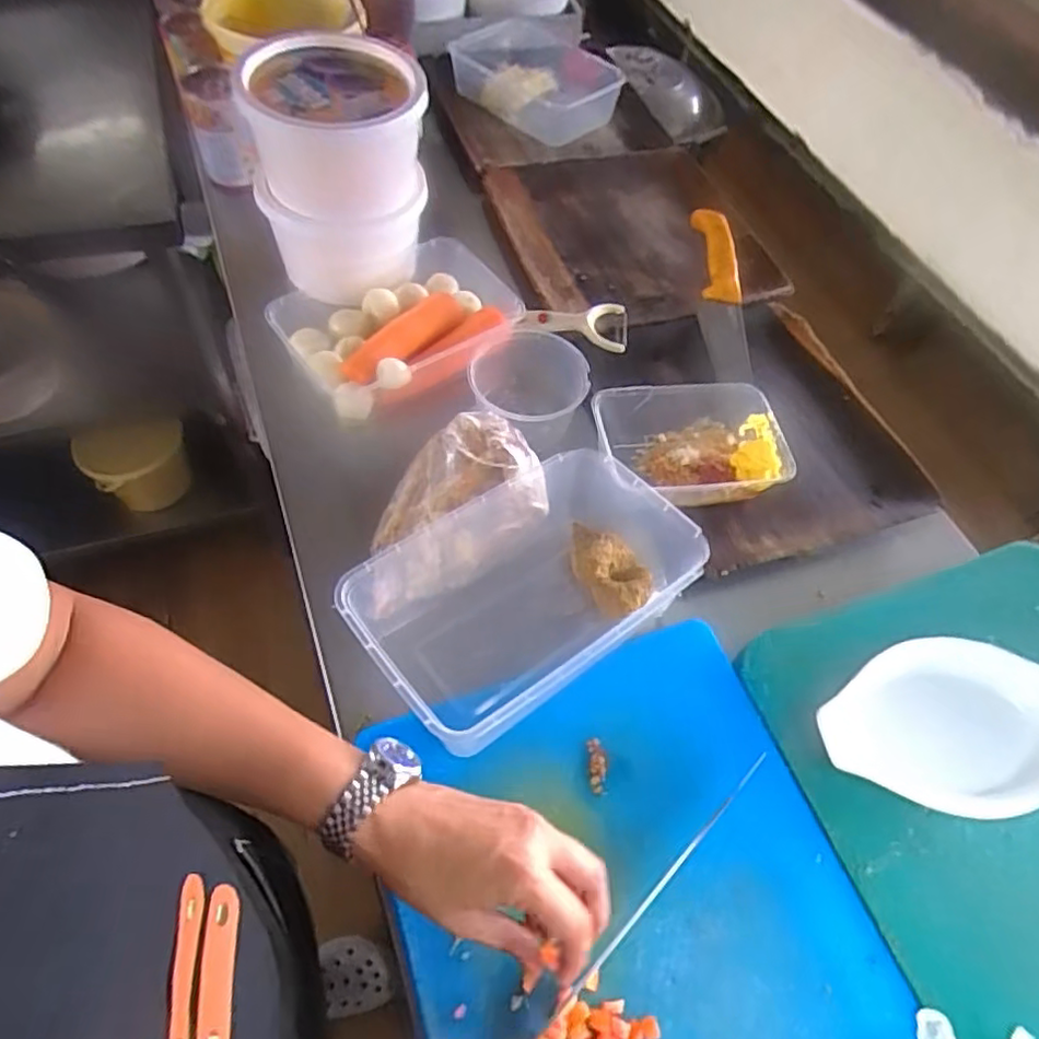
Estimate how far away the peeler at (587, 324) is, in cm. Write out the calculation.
Edge pixels: (518, 319), (627, 345)
Actual span ≈ 12.3 cm
Span in pixels = sqrt((627 - 518)^2 + (345 - 319)^2) = 112 px
Focal length ≈ 690 px
Distance = focal length * actual span / span in pixels = 690 * 12.3 / 112 = 75.8 cm
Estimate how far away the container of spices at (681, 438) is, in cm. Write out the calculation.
Edge pixels: (600, 447), (785, 439)
Actual span ≈ 17.4 cm
Span in pixels = sqrt((785 - 600)^2 + (447 - 439)^2) = 185 px
Distance = focal length * actual span / span in pixels = 690 * 17.4 / 185 = 64.9 cm
